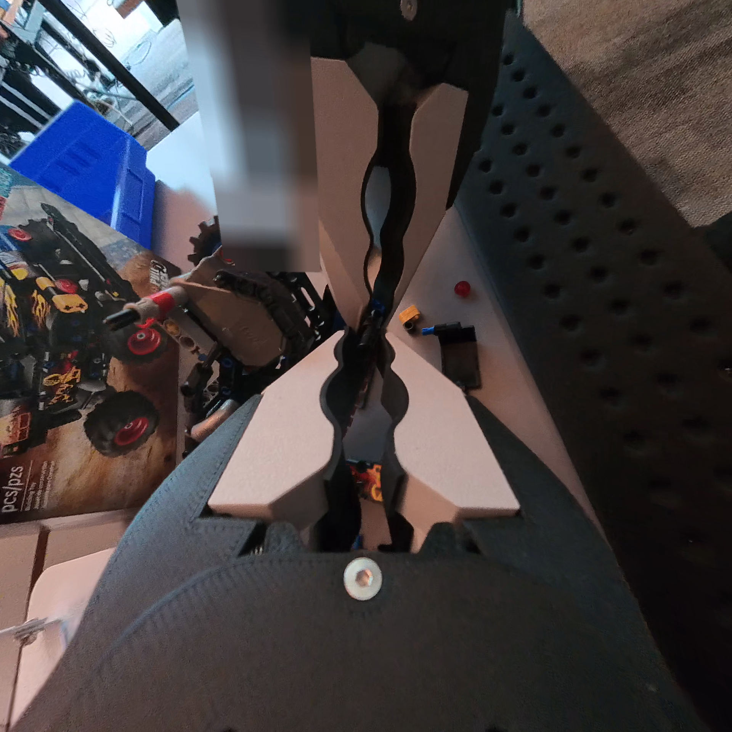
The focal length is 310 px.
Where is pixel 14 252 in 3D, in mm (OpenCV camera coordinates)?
(-260, -84, 227)

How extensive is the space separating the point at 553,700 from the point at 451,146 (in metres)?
0.154

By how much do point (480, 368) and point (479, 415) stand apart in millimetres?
122

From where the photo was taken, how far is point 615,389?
153 millimetres

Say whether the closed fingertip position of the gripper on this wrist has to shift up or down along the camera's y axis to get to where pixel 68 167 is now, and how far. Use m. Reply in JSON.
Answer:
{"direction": "up", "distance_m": 0.262}

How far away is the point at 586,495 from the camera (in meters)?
0.159

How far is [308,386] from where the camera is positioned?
0.098 m

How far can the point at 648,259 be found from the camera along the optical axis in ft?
0.538

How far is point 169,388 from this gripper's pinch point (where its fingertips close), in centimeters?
25.3

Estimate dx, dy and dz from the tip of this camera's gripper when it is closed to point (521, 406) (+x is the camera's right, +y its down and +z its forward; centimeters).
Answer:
(9.4, 4.0, 3.4)

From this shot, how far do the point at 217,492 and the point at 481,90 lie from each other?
0.161 metres

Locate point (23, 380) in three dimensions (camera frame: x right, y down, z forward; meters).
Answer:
(-0.233, 0.010, 0.209)

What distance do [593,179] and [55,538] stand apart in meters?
0.564

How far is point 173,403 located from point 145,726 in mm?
316

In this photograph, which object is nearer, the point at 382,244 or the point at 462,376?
the point at 382,244

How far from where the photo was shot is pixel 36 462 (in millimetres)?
203

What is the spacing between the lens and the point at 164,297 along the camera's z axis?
119 mm

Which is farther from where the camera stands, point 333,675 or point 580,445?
point 580,445

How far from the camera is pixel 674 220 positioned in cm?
16.3

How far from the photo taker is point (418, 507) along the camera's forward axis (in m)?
0.069

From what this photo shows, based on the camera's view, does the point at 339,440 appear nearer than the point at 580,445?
Yes

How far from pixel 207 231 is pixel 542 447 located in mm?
213

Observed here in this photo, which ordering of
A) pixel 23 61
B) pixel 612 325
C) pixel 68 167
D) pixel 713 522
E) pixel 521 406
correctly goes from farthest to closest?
pixel 23 61
pixel 68 167
pixel 521 406
pixel 612 325
pixel 713 522

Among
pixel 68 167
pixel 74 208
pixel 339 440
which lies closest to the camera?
pixel 339 440

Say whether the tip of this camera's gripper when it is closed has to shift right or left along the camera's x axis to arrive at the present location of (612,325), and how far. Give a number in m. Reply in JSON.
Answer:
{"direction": "right", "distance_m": 0.129}

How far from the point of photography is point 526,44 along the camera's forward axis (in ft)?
0.761

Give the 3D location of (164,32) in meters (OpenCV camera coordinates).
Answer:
(-1.670, -2.768, 2.550)
